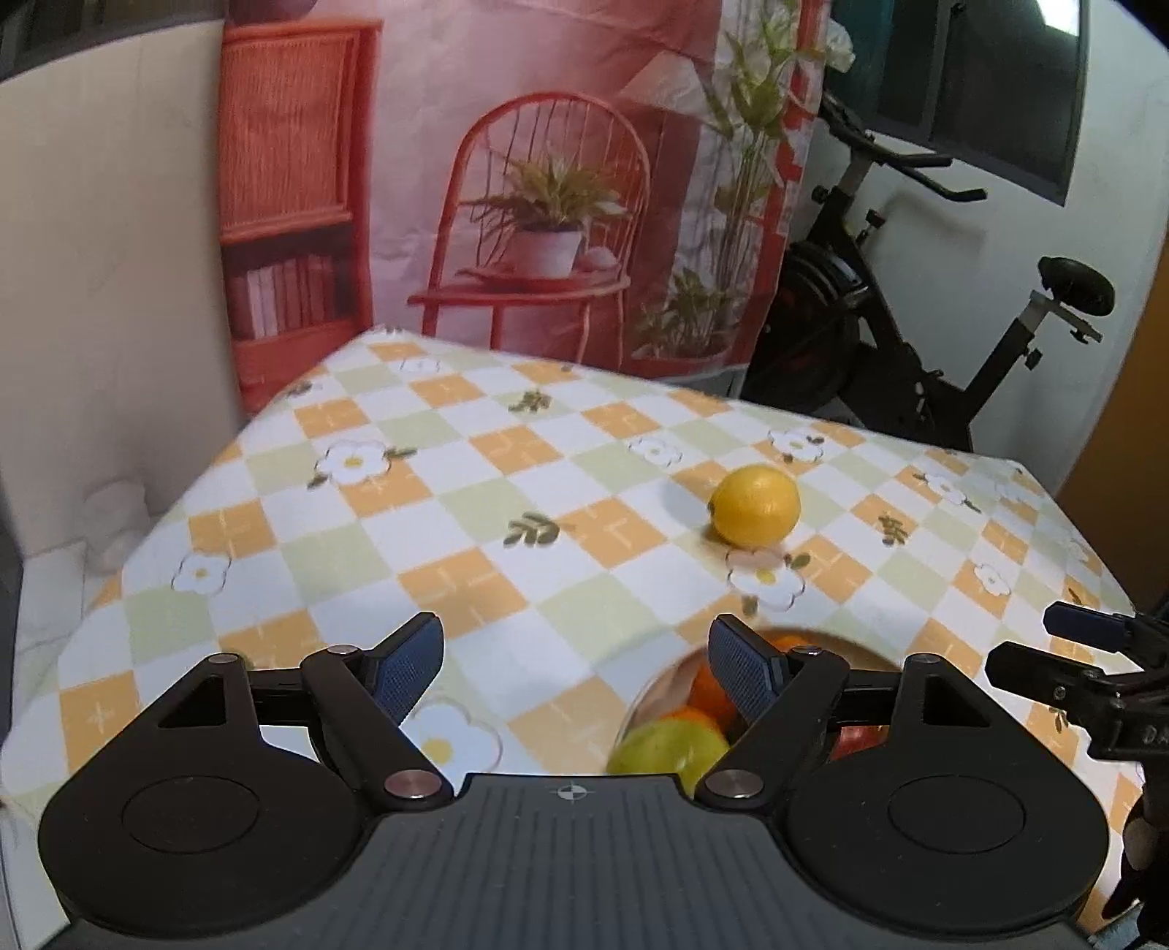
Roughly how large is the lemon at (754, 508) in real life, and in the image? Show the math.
Physical size ≈ 5.5 cm
Opposite edges: (754, 465), (754, 549)
Size in pixels = 549 - 465 = 84 px
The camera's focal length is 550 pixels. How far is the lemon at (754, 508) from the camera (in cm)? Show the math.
Distance = focal length * physical size / size in pixels = 550 * 5.5 / 84 = 36.0 cm
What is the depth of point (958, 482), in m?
0.497
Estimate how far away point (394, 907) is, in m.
0.039
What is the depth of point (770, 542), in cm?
34.1
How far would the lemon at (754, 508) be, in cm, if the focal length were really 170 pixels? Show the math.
Distance = focal length * physical size / size in pixels = 170 * 5.5 / 84 = 11.1 cm
